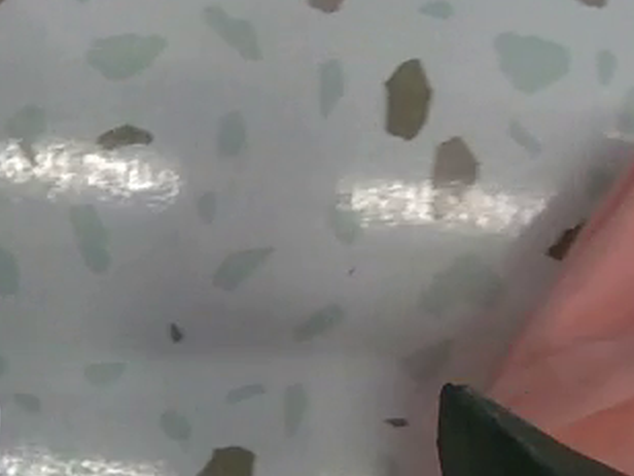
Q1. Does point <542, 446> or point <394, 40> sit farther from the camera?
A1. Point <394, 40> is further.

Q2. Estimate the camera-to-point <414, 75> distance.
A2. Approximately 21.4 centimetres.

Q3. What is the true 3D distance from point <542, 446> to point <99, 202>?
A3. Straight line: 14.0 centimetres.

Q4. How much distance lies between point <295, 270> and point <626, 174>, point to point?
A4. Around 8.9 centimetres.

